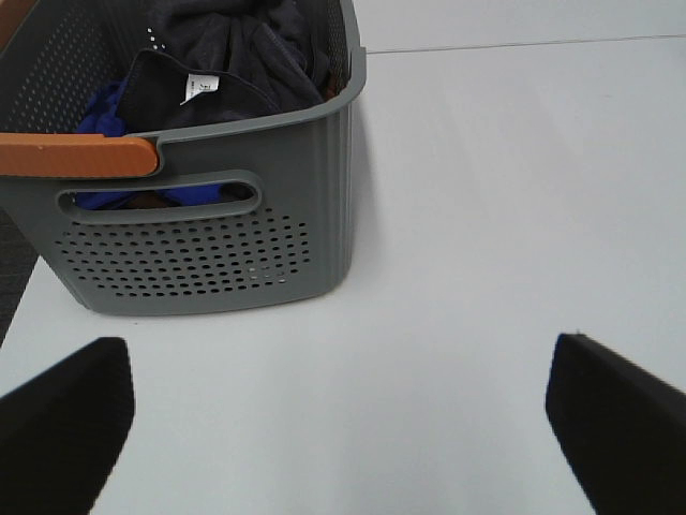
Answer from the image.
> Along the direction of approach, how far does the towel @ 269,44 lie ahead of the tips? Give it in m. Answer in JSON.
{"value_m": 0.432}
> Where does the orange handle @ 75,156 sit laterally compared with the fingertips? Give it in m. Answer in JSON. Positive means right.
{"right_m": -0.137}
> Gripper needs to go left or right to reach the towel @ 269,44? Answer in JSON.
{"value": "left"}
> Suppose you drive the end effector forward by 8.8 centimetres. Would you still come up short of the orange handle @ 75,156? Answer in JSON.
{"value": true}
